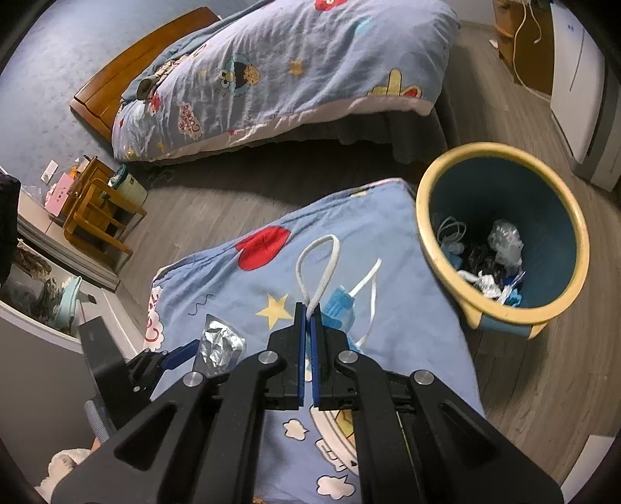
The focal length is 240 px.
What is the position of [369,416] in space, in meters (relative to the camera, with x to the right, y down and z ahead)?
(0.017, 0.044, 0.052)

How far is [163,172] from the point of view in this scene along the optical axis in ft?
4.43

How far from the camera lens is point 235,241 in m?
0.39

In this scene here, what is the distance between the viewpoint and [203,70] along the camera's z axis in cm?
50.2

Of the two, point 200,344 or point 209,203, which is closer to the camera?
point 200,344

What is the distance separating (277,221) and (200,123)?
58.8 centimetres

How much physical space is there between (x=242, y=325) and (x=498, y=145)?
466mm

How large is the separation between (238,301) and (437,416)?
1.064 ft

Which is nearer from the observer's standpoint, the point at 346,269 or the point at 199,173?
the point at 346,269

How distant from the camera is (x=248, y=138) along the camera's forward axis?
1.934ft

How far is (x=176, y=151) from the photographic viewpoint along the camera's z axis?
0.88 meters

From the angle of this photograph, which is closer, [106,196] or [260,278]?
[260,278]

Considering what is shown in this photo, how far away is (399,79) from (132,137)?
1465 mm

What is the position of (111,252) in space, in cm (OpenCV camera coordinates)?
(-134.3, -1.2, 123.4)

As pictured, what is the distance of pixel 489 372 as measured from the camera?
32.6 centimetres

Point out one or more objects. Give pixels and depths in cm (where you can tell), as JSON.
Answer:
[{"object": "blue face mask", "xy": [342, 310]}, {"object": "cartoon duvet", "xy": [290, 73], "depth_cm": 38.8}, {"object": "bin", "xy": [430, 216], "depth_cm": 26.4}, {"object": "wooden chair", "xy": [101, 216]}]

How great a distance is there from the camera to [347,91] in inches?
11.99

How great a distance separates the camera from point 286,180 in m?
0.78
